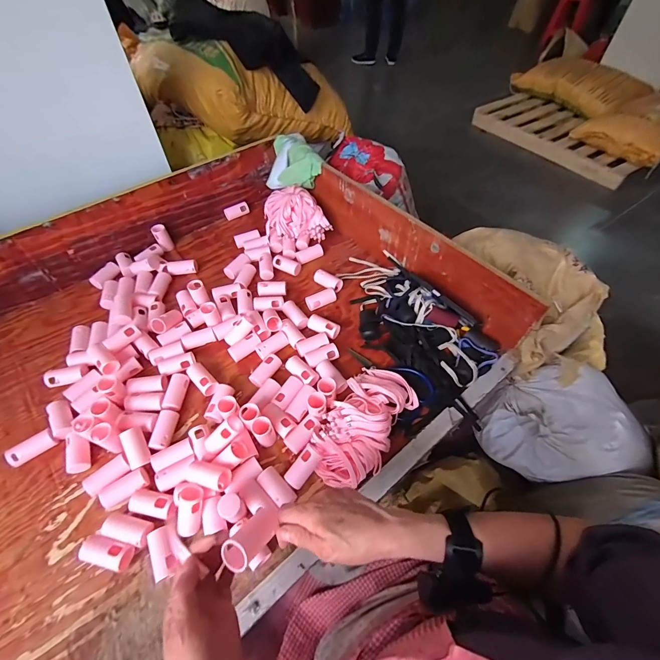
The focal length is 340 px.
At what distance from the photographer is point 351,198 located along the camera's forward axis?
0.788m

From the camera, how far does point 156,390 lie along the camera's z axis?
0.617 m

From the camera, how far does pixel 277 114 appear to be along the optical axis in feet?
3.311

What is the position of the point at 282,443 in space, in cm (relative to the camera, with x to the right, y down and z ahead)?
(-8.2, 19.5, 57.6)

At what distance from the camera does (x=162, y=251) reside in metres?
0.845

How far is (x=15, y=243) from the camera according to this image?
2.231ft

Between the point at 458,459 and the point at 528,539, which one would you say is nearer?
the point at 528,539

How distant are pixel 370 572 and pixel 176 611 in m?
0.293

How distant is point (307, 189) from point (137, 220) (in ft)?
1.384

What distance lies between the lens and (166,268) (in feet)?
2.613

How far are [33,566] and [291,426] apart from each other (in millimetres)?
409

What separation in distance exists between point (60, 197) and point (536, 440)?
1.291 metres

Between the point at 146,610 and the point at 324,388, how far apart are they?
386mm

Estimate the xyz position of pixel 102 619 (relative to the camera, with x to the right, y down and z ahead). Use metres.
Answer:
(-0.304, 0.386, 0.447)

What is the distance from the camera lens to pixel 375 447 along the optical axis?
527 mm

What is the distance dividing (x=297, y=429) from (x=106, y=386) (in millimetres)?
336

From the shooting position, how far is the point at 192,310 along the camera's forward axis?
28.57 inches

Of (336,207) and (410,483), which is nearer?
(336,207)

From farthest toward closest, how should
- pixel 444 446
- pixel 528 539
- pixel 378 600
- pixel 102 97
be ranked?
pixel 444 446 > pixel 102 97 > pixel 378 600 > pixel 528 539

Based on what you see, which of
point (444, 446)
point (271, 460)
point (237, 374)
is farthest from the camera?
point (444, 446)

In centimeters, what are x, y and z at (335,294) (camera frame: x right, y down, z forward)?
(1.2, -7.8, 73.6)

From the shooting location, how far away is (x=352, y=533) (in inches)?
13.27

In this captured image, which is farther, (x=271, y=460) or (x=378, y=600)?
(x=271, y=460)
